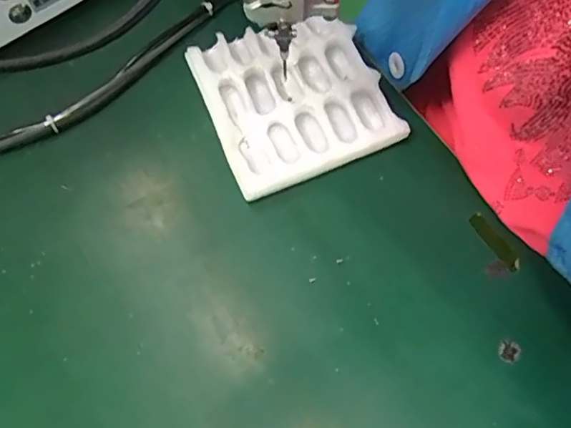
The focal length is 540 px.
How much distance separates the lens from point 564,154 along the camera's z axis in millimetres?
315

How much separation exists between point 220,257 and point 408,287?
131 mm

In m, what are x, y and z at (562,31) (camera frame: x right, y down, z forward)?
(0.142, -0.093, 0.276)

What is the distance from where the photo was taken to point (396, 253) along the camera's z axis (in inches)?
14.77

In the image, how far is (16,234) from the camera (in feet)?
1.24

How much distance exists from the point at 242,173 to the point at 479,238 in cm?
17.4

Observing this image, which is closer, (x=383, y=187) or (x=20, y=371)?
(x=20, y=371)

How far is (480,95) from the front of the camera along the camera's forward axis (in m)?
0.35

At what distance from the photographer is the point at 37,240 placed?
14.78 inches

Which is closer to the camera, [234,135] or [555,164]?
[555,164]

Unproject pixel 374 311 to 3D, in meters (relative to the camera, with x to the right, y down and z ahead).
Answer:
(0.059, 0.065, 0.359)

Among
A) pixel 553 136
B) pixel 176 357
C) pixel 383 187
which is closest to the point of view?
pixel 553 136

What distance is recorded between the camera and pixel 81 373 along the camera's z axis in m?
0.34

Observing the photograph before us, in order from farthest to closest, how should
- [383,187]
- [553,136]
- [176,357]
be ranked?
[383,187] > [176,357] > [553,136]

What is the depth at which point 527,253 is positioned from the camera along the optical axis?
372 mm

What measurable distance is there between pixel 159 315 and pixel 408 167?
0.668 feet

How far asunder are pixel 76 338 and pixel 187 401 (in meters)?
0.08

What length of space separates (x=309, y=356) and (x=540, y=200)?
0.18 metres

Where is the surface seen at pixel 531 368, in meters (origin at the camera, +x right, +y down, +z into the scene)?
(0.158, 0.099, 0.345)

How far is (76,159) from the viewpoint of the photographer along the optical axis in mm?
399

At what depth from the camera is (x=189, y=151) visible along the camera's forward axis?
0.40 meters

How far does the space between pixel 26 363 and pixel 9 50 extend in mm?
244

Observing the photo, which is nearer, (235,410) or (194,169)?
(235,410)
